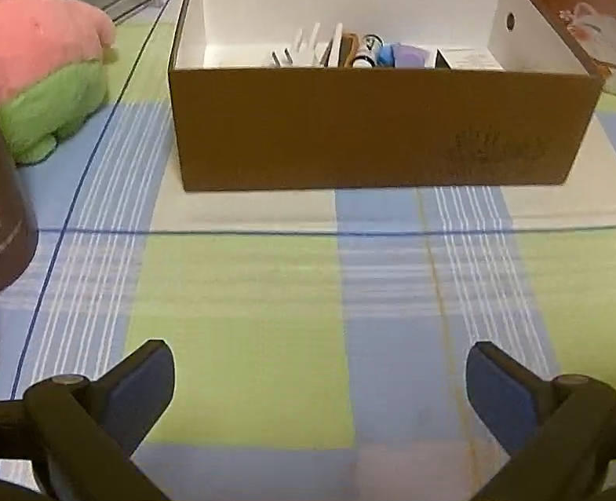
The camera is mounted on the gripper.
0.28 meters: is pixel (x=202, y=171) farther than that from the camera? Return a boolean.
True
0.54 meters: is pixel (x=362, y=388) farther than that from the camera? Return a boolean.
False
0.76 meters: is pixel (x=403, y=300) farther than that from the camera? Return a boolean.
False
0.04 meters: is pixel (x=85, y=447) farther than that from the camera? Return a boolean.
True
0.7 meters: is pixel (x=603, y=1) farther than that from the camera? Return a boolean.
False
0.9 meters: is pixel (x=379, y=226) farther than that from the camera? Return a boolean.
False
